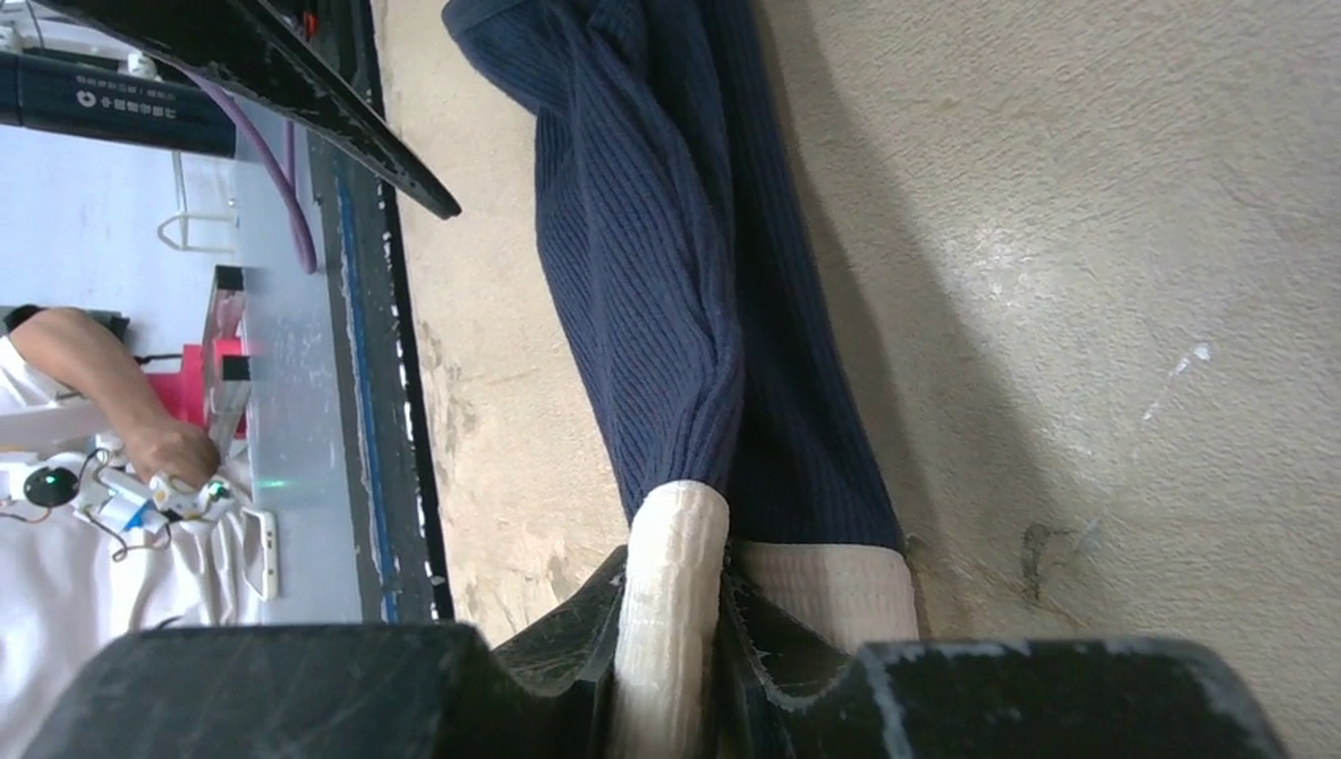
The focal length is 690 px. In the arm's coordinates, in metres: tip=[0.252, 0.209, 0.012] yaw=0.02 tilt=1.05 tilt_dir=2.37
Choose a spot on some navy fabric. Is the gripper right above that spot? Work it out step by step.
Navy fabric: pixel (677, 261)
Going straight down, the gripper lands at: (714, 546)
Gap right in the picture ≈ 0.017 m (as if seen from straight overhead; perspective puts the point's pixel left of the landing spot)
Gap up in the picture ≈ 0.060 m
Picture right, in the arm's axes = (cos(yaw), sin(yaw)) = (cos(0.02), sin(0.02)) = (1.000, 0.020)
Picture up, in the arm's axes = (-sin(yaw), cos(yaw)) = (-0.020, 1.000)
Move = gap right * picture right + gap up * picture up = 0.017 * (1.000, 0.020) + 0.060 * (-0.020, 1.000) = (0.016, 0.060) m
New position = tip + move = (0.252, 0.209) + (0.016, 0.060) = (0.268, 0.269) m
Distance to move = sqrt(0.016^2 + 0.060^2) = 0.062 m
Lined up (within 0.02 m)? 0.062 >= 0.02, so no
